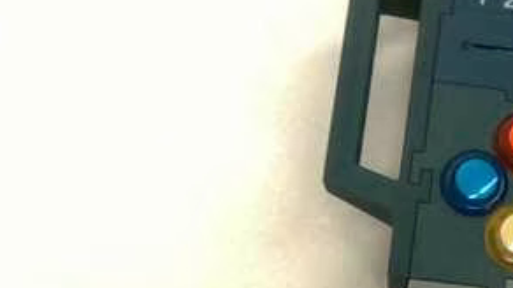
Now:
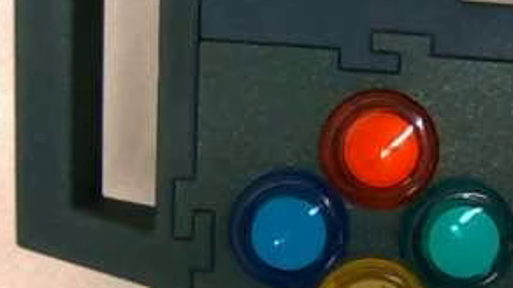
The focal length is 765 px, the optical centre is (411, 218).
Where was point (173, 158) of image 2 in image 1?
[412, 141]
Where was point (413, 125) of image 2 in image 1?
out of view
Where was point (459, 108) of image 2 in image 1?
out of view
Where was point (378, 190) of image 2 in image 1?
out of view
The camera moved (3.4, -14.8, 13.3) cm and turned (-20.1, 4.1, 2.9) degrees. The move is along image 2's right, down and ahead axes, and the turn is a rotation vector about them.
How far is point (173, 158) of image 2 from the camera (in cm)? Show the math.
Same point in image 1: (412, 141)
Lens distortion: small
With the camera's turn undone = (412, 141) rotated by (20.1, -4.1, -2.9) degrees = (342, -152)
Shift in y = -152 - 158 = -310 px
Pixels from centre = -152 - 218 = -370 px
Depth = (focal length * move down - pixels from centre * move ahead) / shift = (765 * (-14.8) - (-370) * 13.3) / (-310) = (-11322 - (-4921)) / (-310) = -6401 / (-310) = 20.6 cm
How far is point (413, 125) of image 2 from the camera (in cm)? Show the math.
Same point in image 1: out of view, so can't triangulate
Depth ~ 20.2 cm
